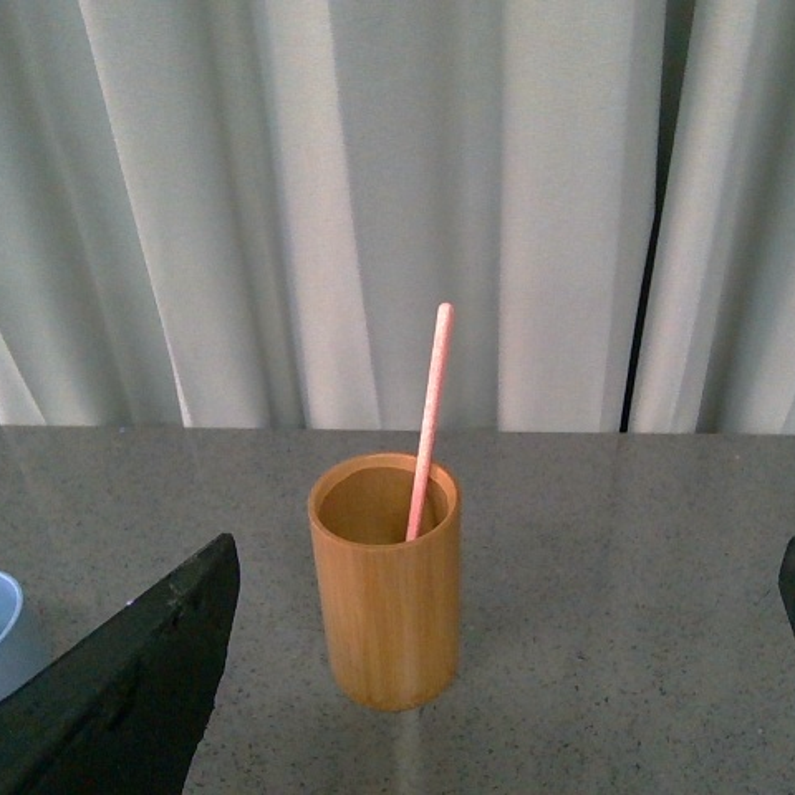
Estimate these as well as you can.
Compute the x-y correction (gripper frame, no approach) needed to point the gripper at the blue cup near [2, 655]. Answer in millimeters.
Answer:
Left by 213 mm; down by 182 mm
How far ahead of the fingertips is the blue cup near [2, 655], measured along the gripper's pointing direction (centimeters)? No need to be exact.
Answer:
Approx. 13 cm
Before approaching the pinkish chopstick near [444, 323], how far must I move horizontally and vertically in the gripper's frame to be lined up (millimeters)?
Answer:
Left by 8 mm; down by 73 mm
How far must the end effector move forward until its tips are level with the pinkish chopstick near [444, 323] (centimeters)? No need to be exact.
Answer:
Approx. 26 cm
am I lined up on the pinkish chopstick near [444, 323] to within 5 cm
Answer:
No
